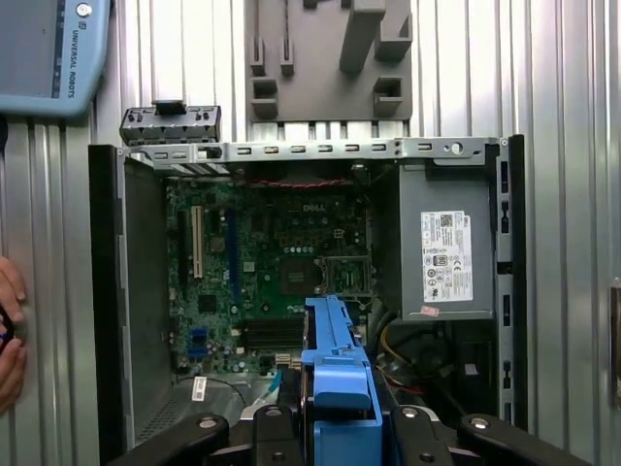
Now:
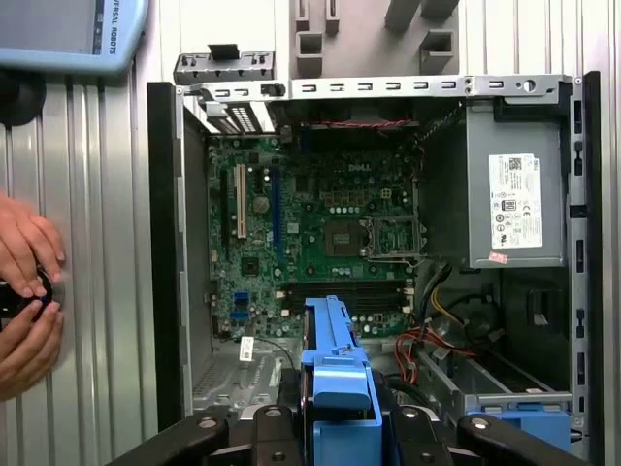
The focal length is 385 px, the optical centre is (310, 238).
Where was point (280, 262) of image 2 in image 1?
[237, 300]
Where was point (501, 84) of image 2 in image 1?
[429, 147]
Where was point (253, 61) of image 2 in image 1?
[198, 117]
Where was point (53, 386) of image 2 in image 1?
[16, 420]
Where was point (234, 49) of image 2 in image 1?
[178, 106]
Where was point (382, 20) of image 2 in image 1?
[336, 63]
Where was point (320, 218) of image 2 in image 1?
[275, 257]
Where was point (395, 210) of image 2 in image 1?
[348, 249]
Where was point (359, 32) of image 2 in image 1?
[314, 74]
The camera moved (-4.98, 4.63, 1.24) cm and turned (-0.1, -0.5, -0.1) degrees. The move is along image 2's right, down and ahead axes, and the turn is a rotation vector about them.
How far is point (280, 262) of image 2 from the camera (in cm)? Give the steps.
In image 1: (237, 300)
Lens distortion: small
With the camera's turn undone = (237, 300) rotated by (0.1, 0.5, 0.1) degrees = (240, 299)
Shift in x = 240 - 280 = -40 px
Pixels from centre = 240 - 310 = -70 px
Depth = (focal length * move right - pixels from centre * move ahead) / shift = (385 * (-4.98) - (-70) * 1.24) / (-40) = (-1917.3 - (-86.8)) / (-40) = -1830.5 / (-40) = 45.8 cm
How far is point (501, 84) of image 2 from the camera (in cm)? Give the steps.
In image 1: (429, 147)
Lens distortion: small
With the camera's turn undone = (429, 147) rotated by (0.1, 0.5, 0.1) degrees = (433, 146)
Shift in x = 433 - 501 = -68 px
Pixels from centre = 433 - 310 = 123 px
Depth = (focal length * move right - pixels from centre * move ahead) / shift = (385 * (-4.98) - 123 * 1.24) / (-68) = (-1917.3 - 152.52) / (-68) = -2069.82 / (-68) = 30.4 cm
